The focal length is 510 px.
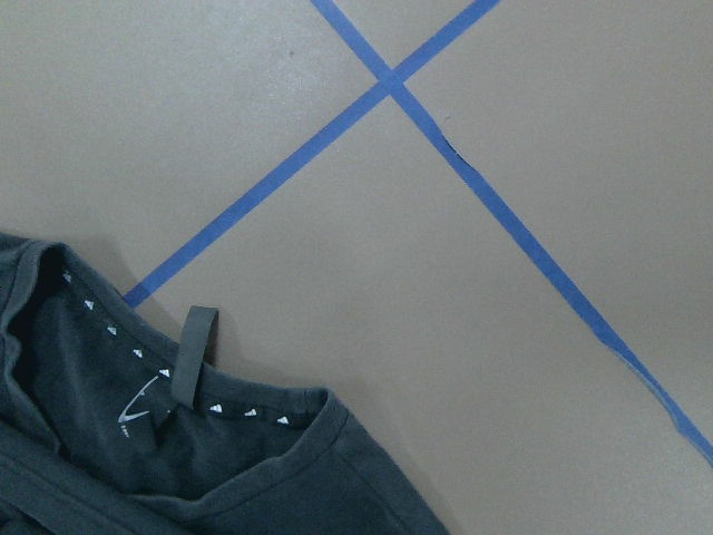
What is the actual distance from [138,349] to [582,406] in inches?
9.87

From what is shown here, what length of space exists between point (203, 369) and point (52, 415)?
0.296ft

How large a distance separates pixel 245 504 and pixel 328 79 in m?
0.24

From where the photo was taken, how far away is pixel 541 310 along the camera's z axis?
11.50 inches

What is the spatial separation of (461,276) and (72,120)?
24.5 cm

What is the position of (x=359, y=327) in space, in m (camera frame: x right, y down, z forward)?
(0.001, 0.035, 0.294)

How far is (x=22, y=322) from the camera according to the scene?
288 mm

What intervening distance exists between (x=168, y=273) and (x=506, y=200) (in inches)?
7.83

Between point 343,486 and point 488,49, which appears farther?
point 488,49

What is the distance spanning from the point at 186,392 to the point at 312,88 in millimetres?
189

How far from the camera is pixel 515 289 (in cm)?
29.3

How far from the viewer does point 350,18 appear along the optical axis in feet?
1.00

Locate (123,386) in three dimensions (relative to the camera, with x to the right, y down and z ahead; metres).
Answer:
(-0.132, 0.068, 0.289)

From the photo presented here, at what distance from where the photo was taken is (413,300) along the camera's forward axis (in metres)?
0.29

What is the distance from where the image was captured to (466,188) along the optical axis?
29.8 centimetres

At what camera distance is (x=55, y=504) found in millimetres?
275

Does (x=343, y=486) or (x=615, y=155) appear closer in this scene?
(x=343, y=486)

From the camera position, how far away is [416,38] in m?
0.30

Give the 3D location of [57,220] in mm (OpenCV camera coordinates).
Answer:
(-175, -27, 299)

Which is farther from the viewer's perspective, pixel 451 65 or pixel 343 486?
pixel 451 65

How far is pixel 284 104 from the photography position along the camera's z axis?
0.998 feet
